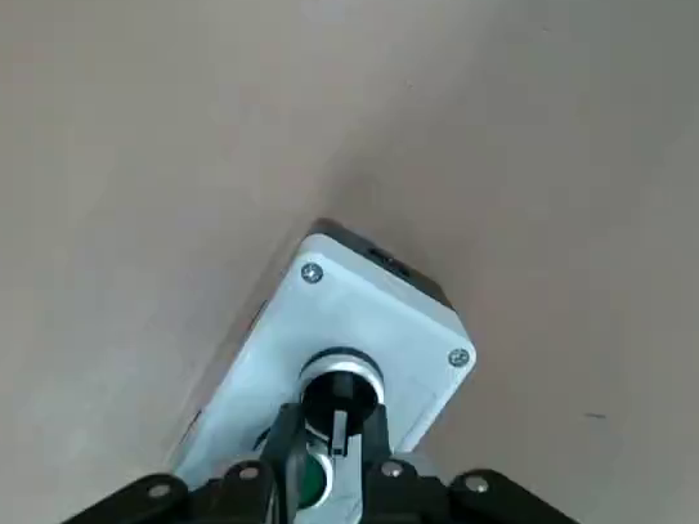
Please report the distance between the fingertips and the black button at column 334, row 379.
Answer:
1.4 centimeters in a straight line.
